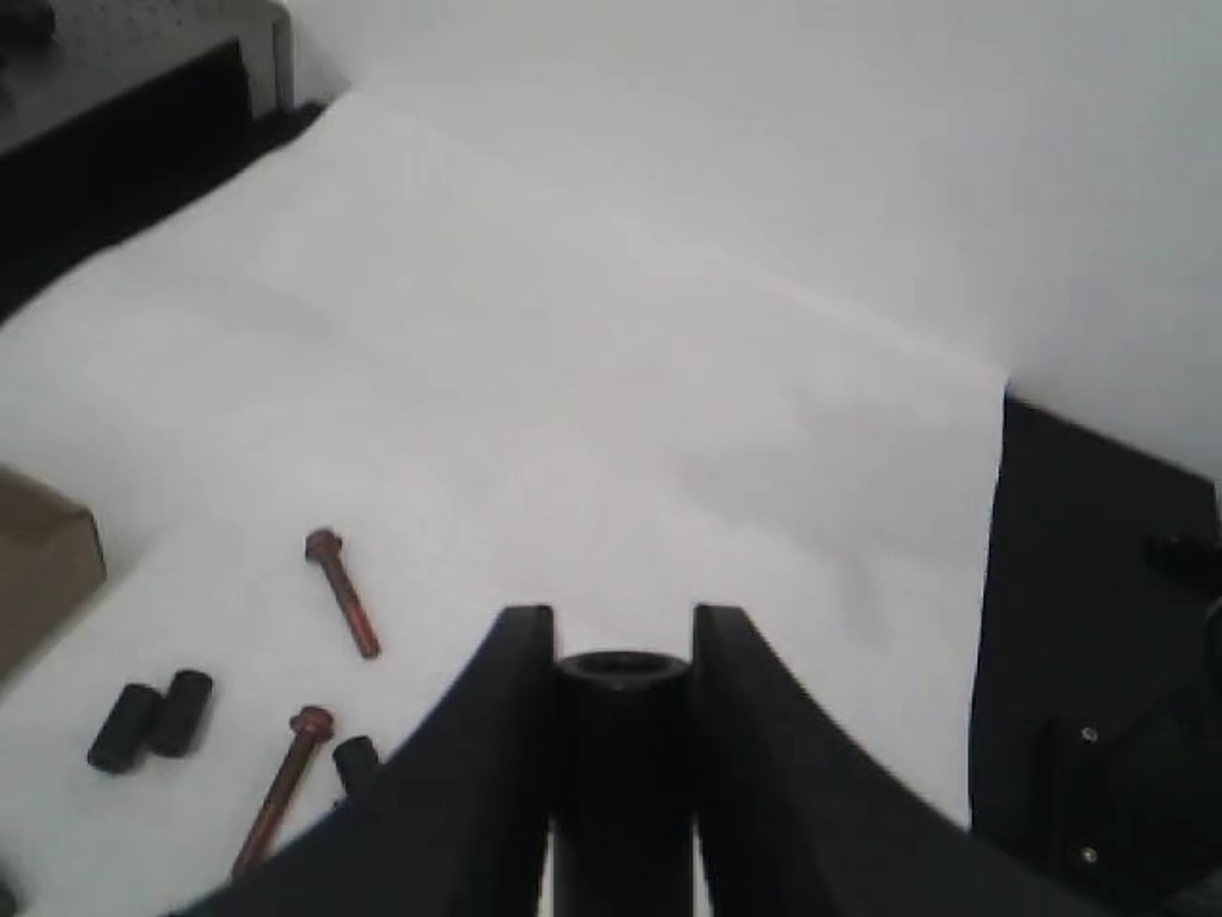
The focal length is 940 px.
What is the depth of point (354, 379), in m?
0.593
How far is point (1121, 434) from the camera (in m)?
0.719
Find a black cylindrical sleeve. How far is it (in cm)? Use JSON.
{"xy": [623, 767], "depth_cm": 10.5}
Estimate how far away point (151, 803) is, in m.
0.396
